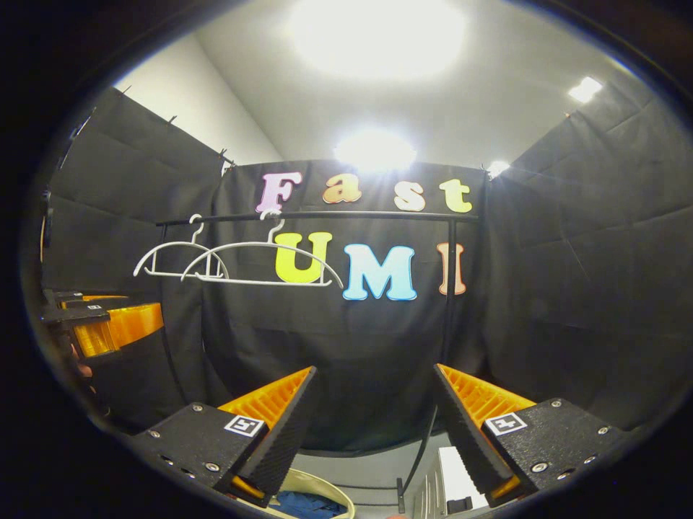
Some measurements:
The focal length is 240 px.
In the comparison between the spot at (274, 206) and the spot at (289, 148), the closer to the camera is the spot at (274, 206).
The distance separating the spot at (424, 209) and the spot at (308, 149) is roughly 269 cm.
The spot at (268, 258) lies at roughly 119 cm from the camera.
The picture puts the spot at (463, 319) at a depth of 104 cm.
